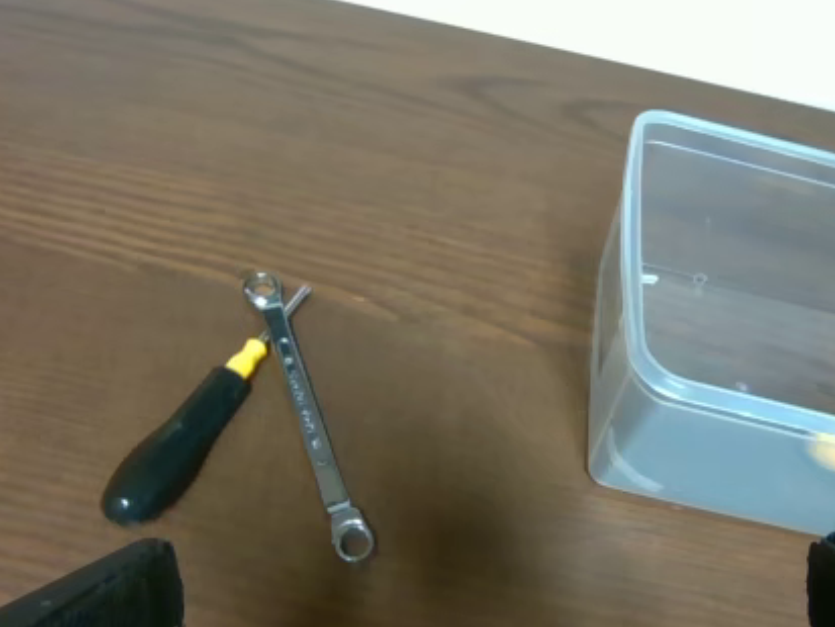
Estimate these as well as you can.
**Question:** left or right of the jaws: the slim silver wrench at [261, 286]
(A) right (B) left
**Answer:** B

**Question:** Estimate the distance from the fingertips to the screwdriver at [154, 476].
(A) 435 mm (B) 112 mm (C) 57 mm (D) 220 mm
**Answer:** D

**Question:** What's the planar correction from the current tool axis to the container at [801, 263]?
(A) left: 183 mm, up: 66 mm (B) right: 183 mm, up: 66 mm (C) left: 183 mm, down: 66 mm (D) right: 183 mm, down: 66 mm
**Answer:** D

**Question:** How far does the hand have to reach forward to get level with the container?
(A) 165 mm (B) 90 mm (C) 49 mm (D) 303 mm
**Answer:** D

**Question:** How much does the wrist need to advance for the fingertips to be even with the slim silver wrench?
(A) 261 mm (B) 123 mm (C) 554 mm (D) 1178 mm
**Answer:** A

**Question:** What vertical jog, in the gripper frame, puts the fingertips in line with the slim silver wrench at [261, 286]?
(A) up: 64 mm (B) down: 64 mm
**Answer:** B

